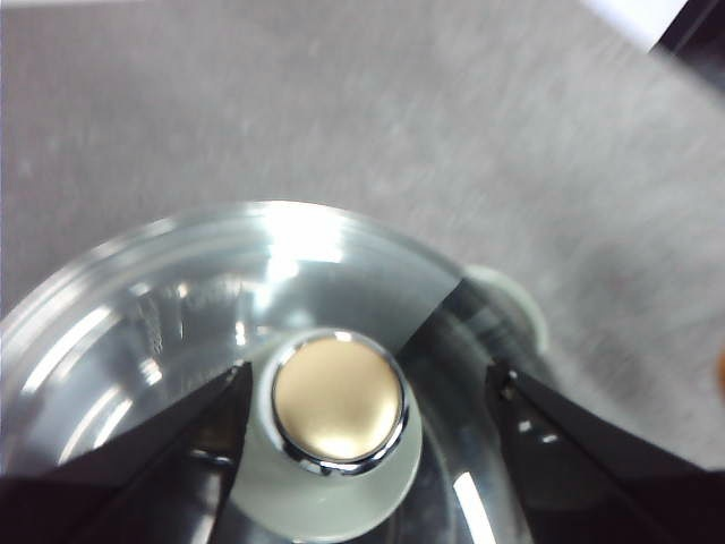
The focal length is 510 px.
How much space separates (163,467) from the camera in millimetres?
85

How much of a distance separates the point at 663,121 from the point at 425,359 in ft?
2.007

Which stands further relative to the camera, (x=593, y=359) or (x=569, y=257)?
(x=569, y=257)

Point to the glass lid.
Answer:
(171, 329)

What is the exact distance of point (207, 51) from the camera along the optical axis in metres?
0.543

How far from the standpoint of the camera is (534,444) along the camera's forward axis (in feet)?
0.342

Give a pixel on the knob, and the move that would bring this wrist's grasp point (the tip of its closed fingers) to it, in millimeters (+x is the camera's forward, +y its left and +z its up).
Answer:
[338, 399], offset (24, 10, -12)

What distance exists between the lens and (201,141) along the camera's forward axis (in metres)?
0.466

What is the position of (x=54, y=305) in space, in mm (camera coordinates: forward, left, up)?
(207, 127, -13)

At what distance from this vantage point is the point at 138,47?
0.519 m

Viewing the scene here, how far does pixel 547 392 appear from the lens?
0.108m

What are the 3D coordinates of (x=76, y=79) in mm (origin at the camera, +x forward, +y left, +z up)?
(472, 269, 177)

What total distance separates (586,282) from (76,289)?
0.426 metres

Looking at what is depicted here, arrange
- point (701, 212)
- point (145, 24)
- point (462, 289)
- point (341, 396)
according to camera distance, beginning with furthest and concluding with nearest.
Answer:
1. point (701, 212)
2. point (145, 24)
3. point (462, 289)
4. point (341, 396)

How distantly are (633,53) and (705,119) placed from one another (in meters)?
0.157

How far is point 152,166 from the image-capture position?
435 millimetres

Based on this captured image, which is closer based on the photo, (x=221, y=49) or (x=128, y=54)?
(x=128, y=54)

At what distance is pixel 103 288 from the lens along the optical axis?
0.220m

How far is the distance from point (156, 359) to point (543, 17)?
79.6 centimetres
